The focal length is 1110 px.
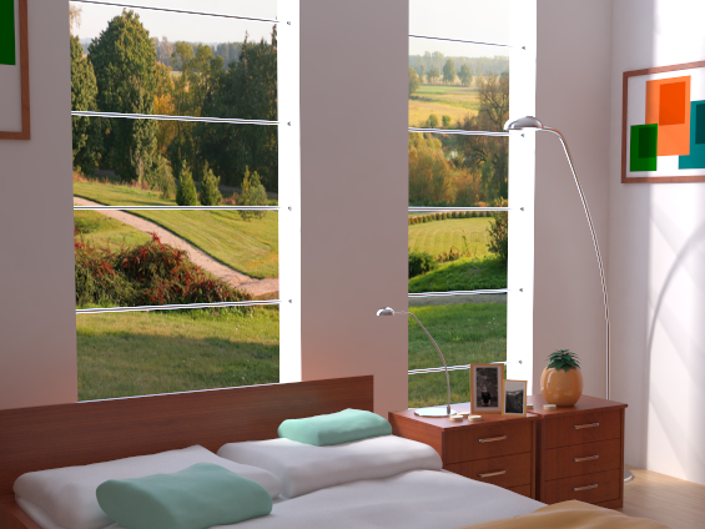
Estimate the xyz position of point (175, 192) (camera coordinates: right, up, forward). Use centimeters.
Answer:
(-100, 40, 633)

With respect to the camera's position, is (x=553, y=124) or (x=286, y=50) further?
(x=553, y=124)

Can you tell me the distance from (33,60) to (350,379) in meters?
1.62

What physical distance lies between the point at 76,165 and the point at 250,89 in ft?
3.57

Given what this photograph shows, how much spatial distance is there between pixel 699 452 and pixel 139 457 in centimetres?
249

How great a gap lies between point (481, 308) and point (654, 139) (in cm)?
220

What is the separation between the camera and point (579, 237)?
515cm

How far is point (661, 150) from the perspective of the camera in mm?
4922

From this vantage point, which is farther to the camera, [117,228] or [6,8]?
[117,228]

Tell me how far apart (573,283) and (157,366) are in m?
2.49

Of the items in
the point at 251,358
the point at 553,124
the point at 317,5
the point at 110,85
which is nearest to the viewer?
the point at 317,5

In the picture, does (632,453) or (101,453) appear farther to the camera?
(632,453)

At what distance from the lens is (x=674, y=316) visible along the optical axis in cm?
489

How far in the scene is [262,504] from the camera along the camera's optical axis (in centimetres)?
324

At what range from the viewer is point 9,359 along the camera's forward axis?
3867 mm

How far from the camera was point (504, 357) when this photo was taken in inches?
274

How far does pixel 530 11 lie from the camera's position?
499 cm

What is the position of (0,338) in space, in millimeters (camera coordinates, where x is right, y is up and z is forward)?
(-1199, -255, 3853)

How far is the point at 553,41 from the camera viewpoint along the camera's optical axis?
5.02 metres

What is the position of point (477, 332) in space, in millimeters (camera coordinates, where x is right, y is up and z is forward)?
(786, -428, 6915)

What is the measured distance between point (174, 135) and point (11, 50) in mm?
2492

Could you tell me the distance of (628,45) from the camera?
201 inches

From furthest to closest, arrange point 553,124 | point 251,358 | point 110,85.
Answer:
point 251,358 > point 110,85 > point 553,124
